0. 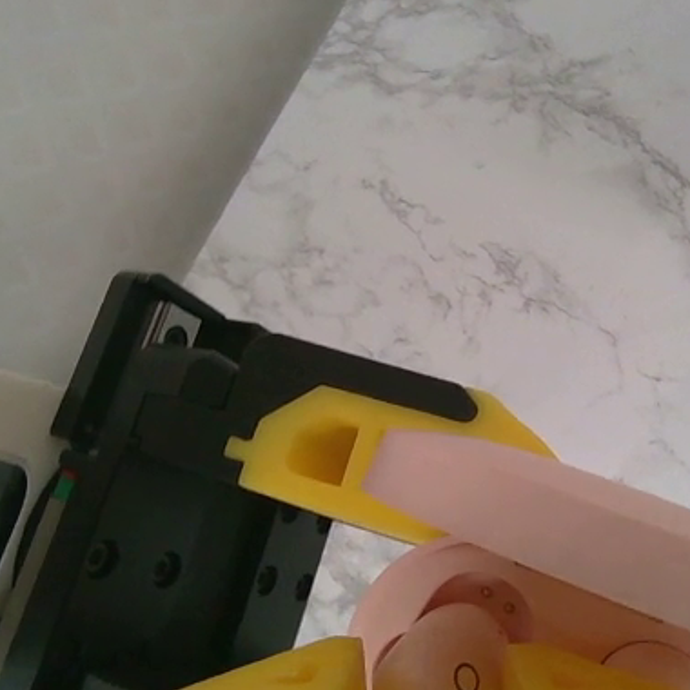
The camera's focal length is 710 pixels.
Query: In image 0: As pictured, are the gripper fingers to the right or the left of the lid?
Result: Left
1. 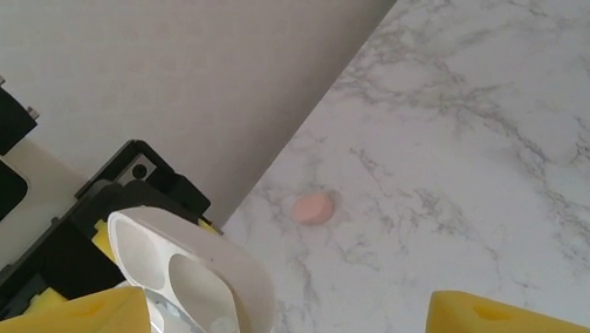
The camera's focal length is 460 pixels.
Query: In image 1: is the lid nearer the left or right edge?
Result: Left
